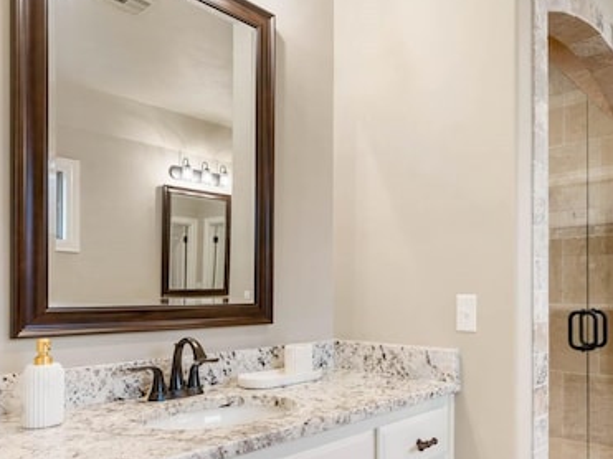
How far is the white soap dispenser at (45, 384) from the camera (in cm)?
114.3
